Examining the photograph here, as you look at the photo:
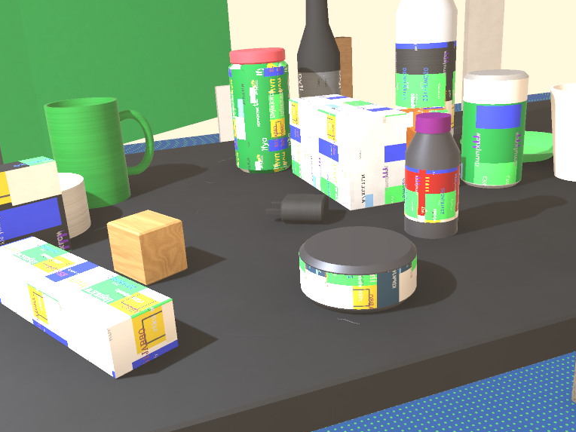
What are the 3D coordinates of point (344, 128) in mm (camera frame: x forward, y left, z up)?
(600, -56, 87)

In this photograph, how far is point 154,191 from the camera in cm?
72.6

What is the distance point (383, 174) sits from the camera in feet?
2.029

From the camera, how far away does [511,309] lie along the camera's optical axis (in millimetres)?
405

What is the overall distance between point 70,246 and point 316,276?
0.852ft

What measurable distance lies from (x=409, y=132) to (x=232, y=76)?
0.750 ft

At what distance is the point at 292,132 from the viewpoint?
0.746m

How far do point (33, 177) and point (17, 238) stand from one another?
5.4 centimetres

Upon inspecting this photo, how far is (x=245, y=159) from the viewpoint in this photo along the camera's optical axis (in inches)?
30.52

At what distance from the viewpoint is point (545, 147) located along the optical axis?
0.806 metres

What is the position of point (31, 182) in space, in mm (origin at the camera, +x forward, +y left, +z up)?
(517, 220, 29)

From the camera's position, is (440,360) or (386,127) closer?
(440,360)

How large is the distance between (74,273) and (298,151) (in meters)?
0.379

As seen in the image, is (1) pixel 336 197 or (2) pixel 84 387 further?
(1) pixel 336 197

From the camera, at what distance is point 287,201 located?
0.585 metres

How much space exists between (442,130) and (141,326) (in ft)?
0.985

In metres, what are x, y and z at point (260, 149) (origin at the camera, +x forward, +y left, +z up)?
(0.763, 0.035, 0.084)

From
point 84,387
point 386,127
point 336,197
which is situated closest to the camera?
point 84,387

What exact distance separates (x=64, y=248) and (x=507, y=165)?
18.09 inches

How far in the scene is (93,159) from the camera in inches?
25.98

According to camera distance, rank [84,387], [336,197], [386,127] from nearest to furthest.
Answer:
[84,387] < [386,127] < [336,197]

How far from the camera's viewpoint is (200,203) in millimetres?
669
